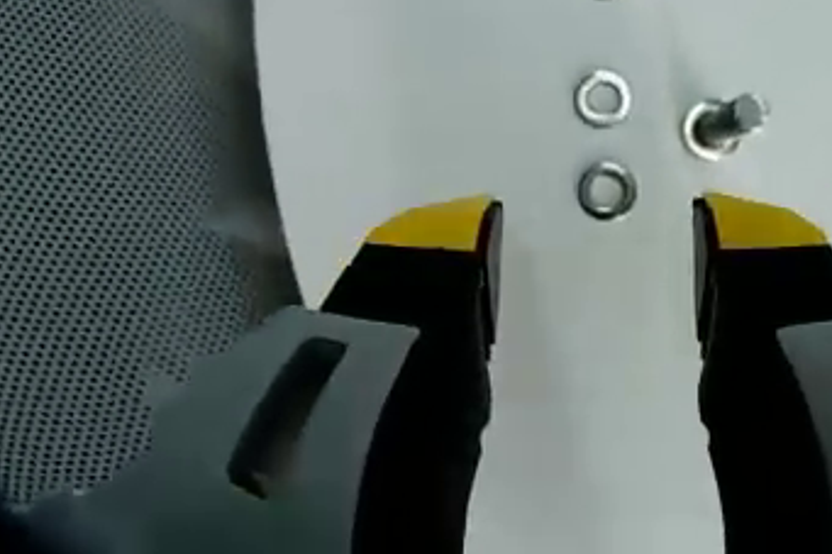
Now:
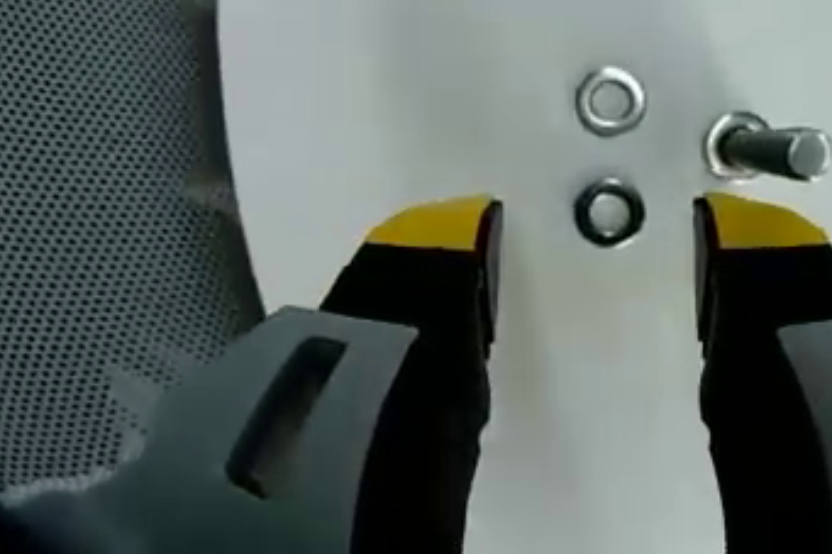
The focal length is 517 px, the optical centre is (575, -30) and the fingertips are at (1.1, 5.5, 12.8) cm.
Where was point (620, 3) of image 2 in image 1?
[607, 18]
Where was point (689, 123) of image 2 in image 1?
[670, 114]
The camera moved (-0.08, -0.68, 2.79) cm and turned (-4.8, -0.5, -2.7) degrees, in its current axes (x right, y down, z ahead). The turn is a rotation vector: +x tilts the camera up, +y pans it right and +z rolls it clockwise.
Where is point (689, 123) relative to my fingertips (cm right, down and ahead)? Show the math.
In image 1: (670, 114)
Lens distortion: small
With the camera's turn undone = (670, 114) rotated by (4.8, 0.5, 2.7) degrees = (667, 73)
Shift in y = 73 − 123 = -50 px
Pixels from centre = 73 − (-30) = 103 px
Depth = (focal length × move down − pixels from centre × move ahead) / shift = (517 × (-0.68) − 103 × 2.79) / (-50) = (-351.56 − 287.37) / (-50) = -638.93 / (-50) = 12.8 cm
Right of the camera ≈ 2.9 cm
Down from the camera ≈ 4.0 cm
From the fingertips = (right, down, depth) − fingertips = (2.9, 4.0, 12.8) − (1.1, 5.5, 12.8) = (1.8, -1.5, 0.0) cm
Between the fingers? maybe
